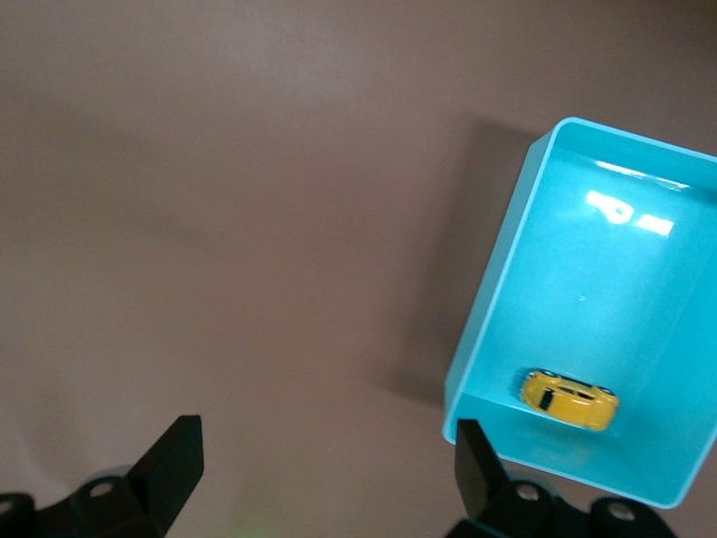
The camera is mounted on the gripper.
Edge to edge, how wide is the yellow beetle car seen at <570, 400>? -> 4.8 centimeters
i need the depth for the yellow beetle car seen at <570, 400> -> 47.8 centimeters
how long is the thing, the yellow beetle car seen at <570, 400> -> 10.3 centimeters
